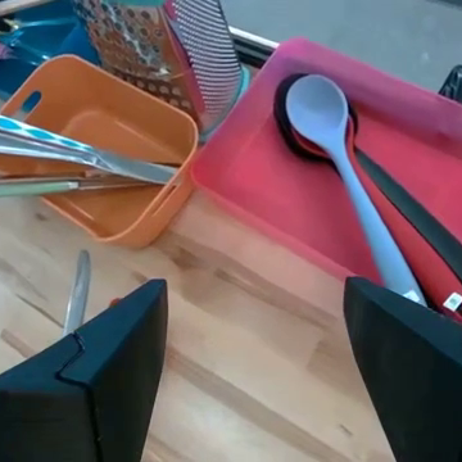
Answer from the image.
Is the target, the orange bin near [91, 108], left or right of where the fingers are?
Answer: left
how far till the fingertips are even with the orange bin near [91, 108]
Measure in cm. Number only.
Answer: 41.6
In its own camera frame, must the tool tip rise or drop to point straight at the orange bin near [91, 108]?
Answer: up
